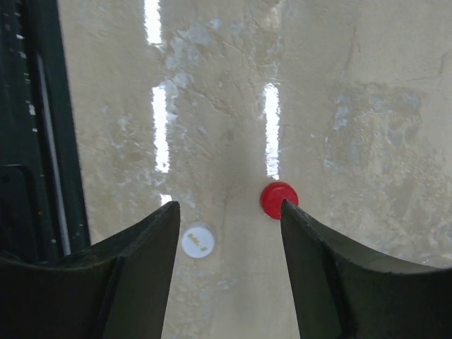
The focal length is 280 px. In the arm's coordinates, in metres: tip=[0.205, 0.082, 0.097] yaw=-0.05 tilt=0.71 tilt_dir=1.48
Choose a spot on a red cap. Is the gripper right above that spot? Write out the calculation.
Red cap: pixel (278, 192)
Where the gripper would land: (226, 175)
Error right in the image ≈ 0.045 m
Error up in the image ≈ -0.014 m
Image right, in the arm's axes = (cos(yaw), sin(yaw)) = (cos(-0.05), sin(-0.05)) = (0.999, -0.050)
Image up, in the arm's axes = (-sin(yaw), cos(yaw)) = (0.050, 0.999)
Move = error right × image right + error up × image up = 0.045 × (0.999, -0.050) + (-0.014) × (0.050, 0.999) = (0.044, -0.016) m
Goal = tip + move = (0.205, 0.082) + (0.044, -0.016) = (0.249, 0.066) m
Length of the move = √(0.044² + (-0.016)²) = 0.047 m
Lined up (within 0.02 m)? 0.047 ≥ 0.02, so no
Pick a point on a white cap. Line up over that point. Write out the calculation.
White cap: pixel (198, 240)
Where the gripper would land: (226, 175)
Error right in the image ≈ -0.023 m
Error up in the image ≈ -0.055 m
Image right, in the arm's axes = (cos(yaw), sin(yaw)) = (cos(-0.05), sin(-0.05)) = (0.999, -0.050)
Image up, in the arm's axes = (-sin(yaw), cos(yaw)) = (0.050, 0.999)
Move = error right × image right + error up × image up = -0.023 × (0.999, -0.050) + (-0.055) × (0.050, 0.999) = (-0.026, -0.054) m
Goal = tip + move = (0.205, 0.082) + (-0.026, -0.054) = (0.179, 0.028) m
Length of the move = √((-0.026)² + (-0.054)²) = 0.060 m
Lined up to begin with (within 0.02 m)? 0.060 ≥ 0.02, so no
